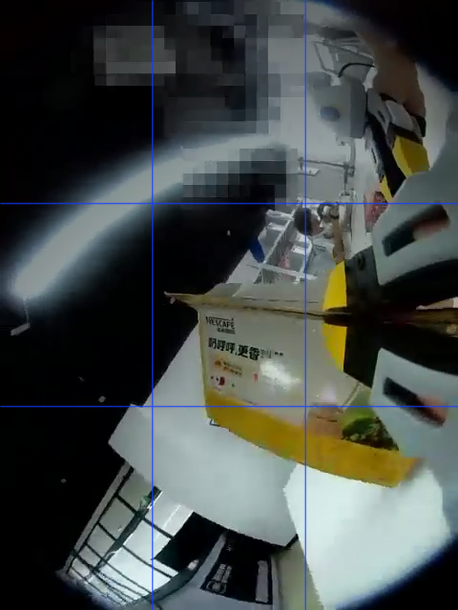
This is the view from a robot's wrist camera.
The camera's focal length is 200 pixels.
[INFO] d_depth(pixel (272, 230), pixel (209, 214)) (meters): 0.67
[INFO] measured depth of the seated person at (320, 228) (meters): 1.63
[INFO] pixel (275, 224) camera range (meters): 3.51
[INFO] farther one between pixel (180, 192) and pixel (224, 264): pixel (224, 264)
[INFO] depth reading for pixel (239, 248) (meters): 3.74
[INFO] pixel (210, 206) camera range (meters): 2.69
